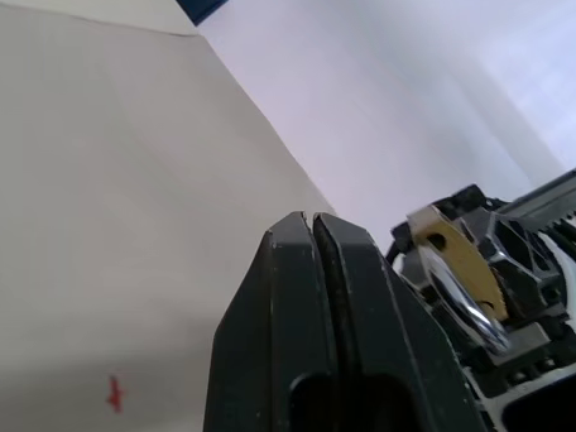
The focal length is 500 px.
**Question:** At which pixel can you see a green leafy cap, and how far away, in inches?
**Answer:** not in this picture

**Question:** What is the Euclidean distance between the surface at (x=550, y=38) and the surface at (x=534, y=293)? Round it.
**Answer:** approximately 36 in

